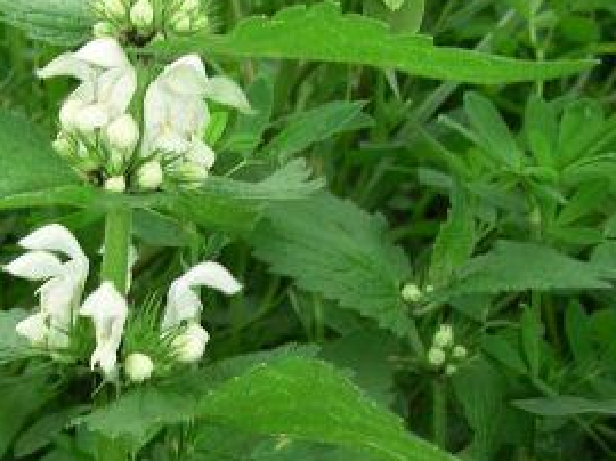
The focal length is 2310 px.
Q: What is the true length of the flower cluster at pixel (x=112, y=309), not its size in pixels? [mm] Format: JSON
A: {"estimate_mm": 38}
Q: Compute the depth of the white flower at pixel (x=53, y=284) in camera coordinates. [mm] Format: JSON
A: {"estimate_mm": 407}
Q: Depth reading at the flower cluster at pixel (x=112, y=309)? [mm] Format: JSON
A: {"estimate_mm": 390}
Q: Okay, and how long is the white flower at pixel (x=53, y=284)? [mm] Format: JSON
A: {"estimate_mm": 22}
